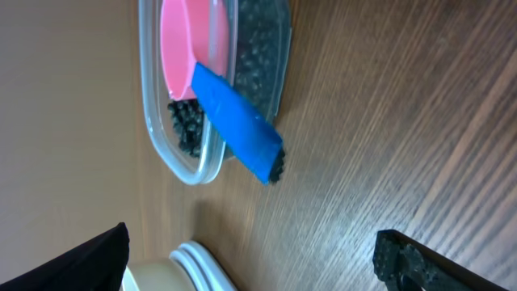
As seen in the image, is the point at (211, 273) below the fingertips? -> Yes.
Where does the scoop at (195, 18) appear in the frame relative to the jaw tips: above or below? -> In the frame, the scoop at (195, 18) is above the jaw tips.
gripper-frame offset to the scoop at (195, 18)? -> The gripper should go 35 mm left, 75 mm up and 90 mm forward.
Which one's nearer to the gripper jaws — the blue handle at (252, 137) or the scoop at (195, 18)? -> The blue handle is the nearer one.
